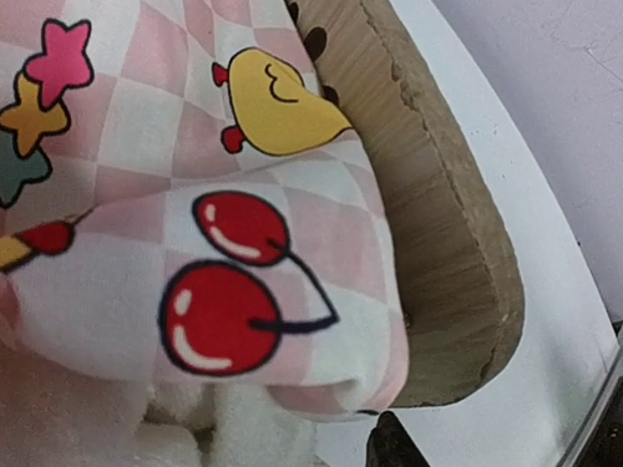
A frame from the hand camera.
<question>Assess if point 277,20 is at a larger distance from the camera than point 430,435.
A) Yes
B) No</question>
<answer>B</answer>
<question>Point 617,247 vs point 432,306: is the first one farther from the camera?
A) No
B) Yes</question>
<answer>B</answer>
<question>Determine the distance from point 219,90 to point 430,435.
A) 41.8 cm
B) 23.0 cm</question>
<answer>B</answer>
<question>How far is point 219,90 from where the picture was taken?
A) 100.7 cm
B) 20.8 cm
C) 9.5 cm
D) 45.8 cm</question>
<answer>C</answer>
<question>Point 403,135 — depth?
A) 19.3 cm
B) 9.7 cm</question>
<answer>B</answer>
<question>camera to point 344,52 distance pls
A) 18.4 cm
B) 10.9 cm</question>
<answer>B</answer>
<question>Please compute the straight-line distance between point 432,306 and point 344,52.
A) 3.4 cm
B) 7.0 cm
C) 1.7 cm
D) 0.8 cm</question>
<answer>B</answer>
